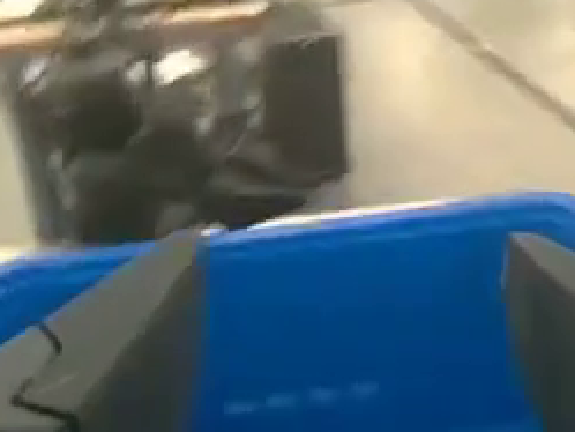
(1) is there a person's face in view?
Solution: No, no face visible.
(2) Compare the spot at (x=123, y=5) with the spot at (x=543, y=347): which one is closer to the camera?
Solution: Of the spot at (x=123, y=5) and the spot at (x=543, y=347), the lower depth value goes to the spot at (x=543, y=347).
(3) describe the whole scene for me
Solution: Two dark grey gripper fingers reach in from the lower left and right, in front of a bright blue plastic container. Beyond its rim, a glossy black item, maybe a bag or wrapped bundle, sits at the upper left on a pale surface with a dark line across it. The image is quite blurry, so fine details are hard to make out.
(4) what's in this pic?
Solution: A blurry wrist-camera view of two grey gripper fingers over a blue plastic bin, with a shiny black object on the pale surface behind it.
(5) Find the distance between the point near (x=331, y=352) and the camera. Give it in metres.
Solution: As far as I can tell, the point near (x=331, y=352) is 0.55 m from the camera.
